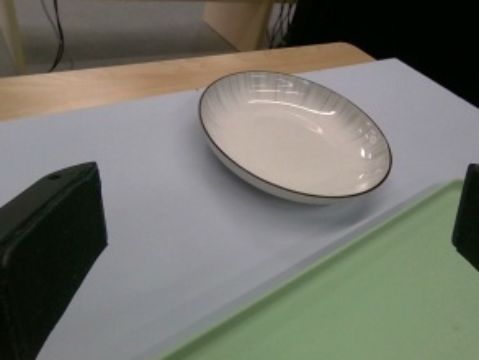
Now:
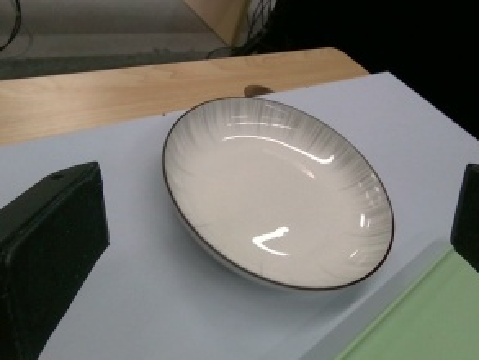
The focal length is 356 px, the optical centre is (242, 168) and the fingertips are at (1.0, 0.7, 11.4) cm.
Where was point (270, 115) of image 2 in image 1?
[285, 84]
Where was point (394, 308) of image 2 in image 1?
[397, 221]
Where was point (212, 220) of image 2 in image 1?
[241, 157]
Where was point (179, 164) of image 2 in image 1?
[211, 119]
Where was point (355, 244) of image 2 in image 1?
[360, 171]
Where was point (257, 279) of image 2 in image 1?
[280, 189]
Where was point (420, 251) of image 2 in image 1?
[421, 190]
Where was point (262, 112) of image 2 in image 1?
[278, 82]
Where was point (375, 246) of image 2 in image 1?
[376, 169]
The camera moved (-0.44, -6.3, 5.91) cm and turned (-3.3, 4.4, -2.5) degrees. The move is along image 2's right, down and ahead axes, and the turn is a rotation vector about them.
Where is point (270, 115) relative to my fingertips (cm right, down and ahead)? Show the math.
Same point in image 1: (285, 84)
Lens distortion: small
With the camera's turn undone = (285, 84) rotated by (3.3, -4.4, 2.5) degrees = (262, 64)
Disparity in y = 64 − 115 = -51 px
Pixels from centre = 64 − 168 = -104 px
Depth = (focal length × move down − pixels from centre × move ahead) / disparity = (356 × (-6.3) − (-104) × 5.91) / (-51) = (-2242.8 − (-614.64)) / (-51) = -1628.16 / (-51) = 31.9 cm
Right of the camera = (x − centre x) × depth / focal length = (270 − 242) × 31.9 / 356 = 2.5 cm
Down from the camera = (y − centre y) × depth / focal length = (115 − 168) × 31.9 / 356 = -4.7 cm
From the fingertips = (right, down, depth) − fingertips = (2.5, -4.7, 31.9) − (1.0, 0.7, 11.4) = (1.5, -5.4, 20.5) cm
Between the fingers? no
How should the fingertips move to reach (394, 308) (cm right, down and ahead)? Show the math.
Same point in image 1: (397, 221)
Lens distortion: small
With the camera's turn undone = (397, 221) rotated by (3.3, -4.4, 2.5) degrees = (363, 205)
Disparity in y = 205 − 308 = -103 px
Pixels from centre = 205 − 168 = 37 px
Depth = (focal length × move down − pixels from centre × move ahead) / disparity = (356 × (-6.3) − 37 × 5.91) / (-103) = (-2242.8 − 218.67) / (-103) = -2461.47 / (-103) = 23.9 cm
Right of the camera = (x − centre x) × depth / focal length = (394 − 242) × 23.9 / 356 = 10.2 cm
Down from the camera = (y − centre y) × depth / focal length = (308 − 168) × 23.9 / 356 = 9.4 cm
From the fingertips = (right, down, depth) − fingertips = (10.2, 9.4, 23.9) − (1.0, 0.7, 11.4) = (9.2, 8.7, 12.5) cm
Between the fingers? no
